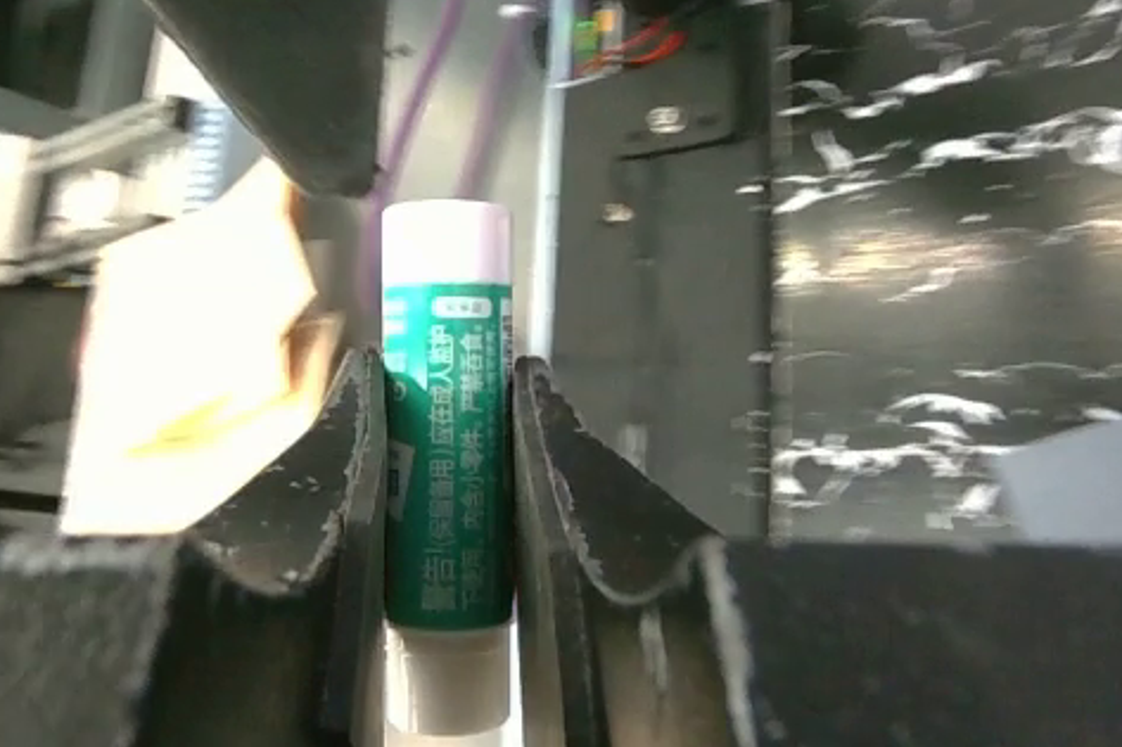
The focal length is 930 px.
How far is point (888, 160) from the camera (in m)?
0.403
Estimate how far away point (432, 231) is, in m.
0.132
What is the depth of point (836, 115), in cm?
42.3
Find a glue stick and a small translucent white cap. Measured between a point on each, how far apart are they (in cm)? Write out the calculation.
Glue stick: pixel (447, 250), depth ~ 13.1 cm
Small translucent white cap: pixel (447, 677), depth ~ 12.0 cm
Offset in the image plane ~ 5.6 cm
Depth offset = 13.1 - 12.0 = 1.1 cm
Distance = sqrt(offset in the image plane**2 + depth offset**2) = sqrt(5.6**2 + 1.1**2) = 5.7 cm
